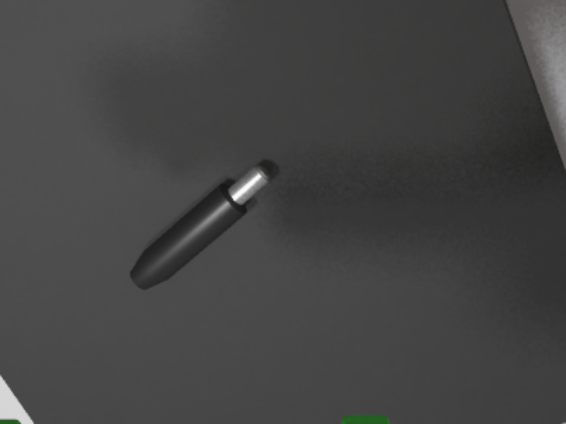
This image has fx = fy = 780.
### Need depth of the plug at pixel (197, 229) from the camera.
A) 29.1 cm
B) 19.8 cm
B) 19.8 cm

### Please compute the straight-line distance between the surface at (490, 10) and the plug at pixel (197, 229).
A) 8.8 cm
B) 13.6 cm
A) 8.8 cm

### how much behind the surface at (363, 58) is the surface at (41, 309)
2.9 cm.

### What's the distance from my viewpoint to the box at pixel (159, 84)?
A) 19.3 cm
B) 33.7 cm
A) 19.3 cm

### Which one's nearer, the surface at (111, 309) or the surface at (490, 10)?
A) the surface at (490, 10)
B) the surface at (111, 309)
A) the surface at (490, 10)

### How distant is the surface at (229, 294) from the box at pixel (159, 84)?
A) 13.2 cm
B) 6.2 cm
C) 28.2 cm
B) 6.2 cm

### What depth does the camera see the surface at (235, 337) at?
A) 40.9 cm
B) 22.3 cm
B) 22.3 cm

### The surface at (391, 214) is how far from the camera?
A) 6.2 cm
B) 11.3 cm
C) 20.7 cm
C) 20.7 cm

